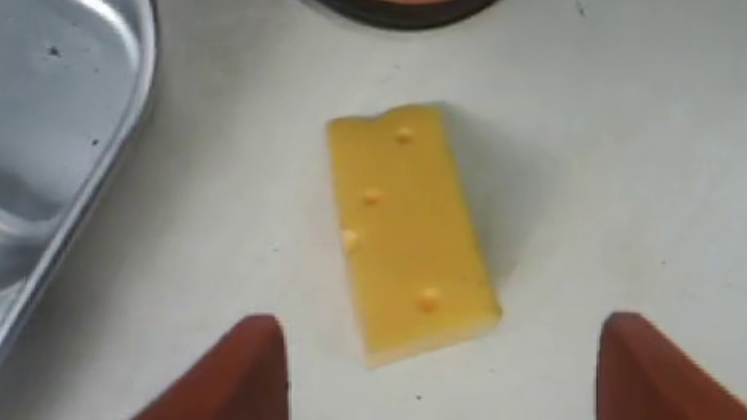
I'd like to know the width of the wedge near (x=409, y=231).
About 1.3 in across.

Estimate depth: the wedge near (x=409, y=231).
Depth: 7.6 in.

